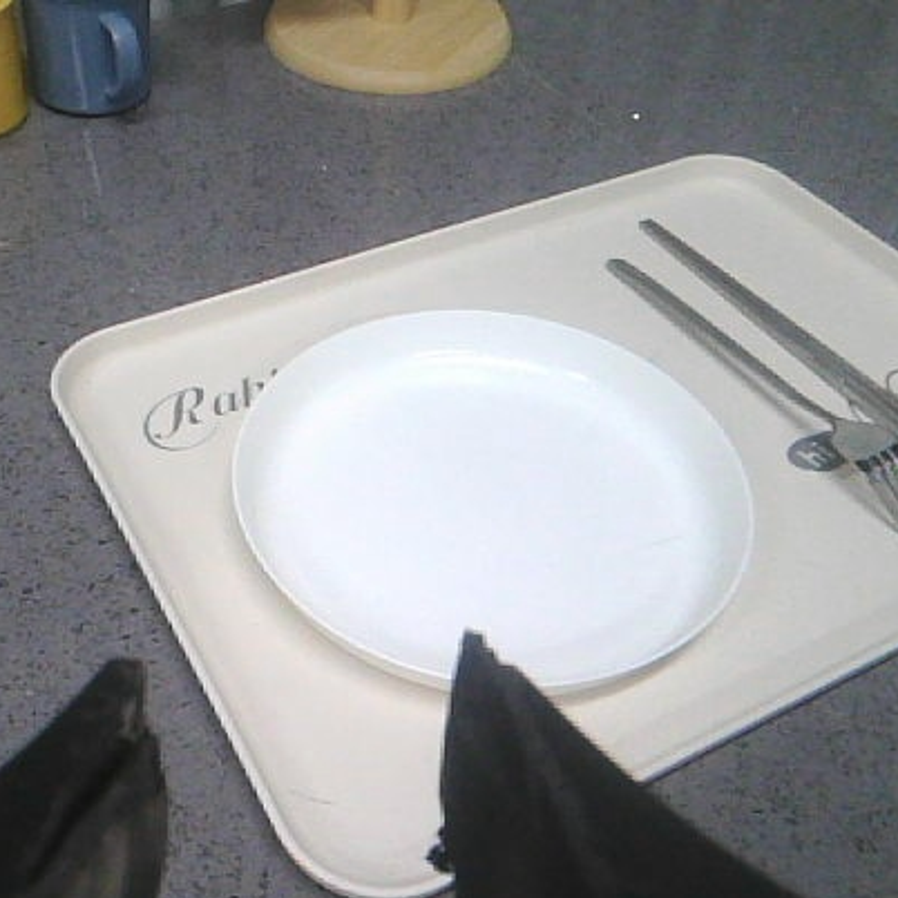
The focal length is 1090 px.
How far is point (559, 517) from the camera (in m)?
0.400
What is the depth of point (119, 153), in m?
0.578
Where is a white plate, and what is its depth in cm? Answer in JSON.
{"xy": [454, 470], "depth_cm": 41.6}
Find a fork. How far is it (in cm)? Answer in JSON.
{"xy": [865, 445], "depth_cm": 42.4}
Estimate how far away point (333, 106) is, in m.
0.615
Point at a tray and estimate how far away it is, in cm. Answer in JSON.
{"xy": [336, 738], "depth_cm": 33.8}
